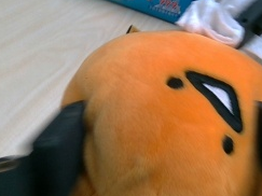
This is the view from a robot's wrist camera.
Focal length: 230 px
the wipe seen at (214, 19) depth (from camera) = 0.12 m
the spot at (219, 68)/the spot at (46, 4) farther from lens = The spot at (46, 4)
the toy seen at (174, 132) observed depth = 0.07 m
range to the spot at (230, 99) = 0.08 m
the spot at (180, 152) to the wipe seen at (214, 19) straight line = 0.08 m
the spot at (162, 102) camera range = 0.07 m
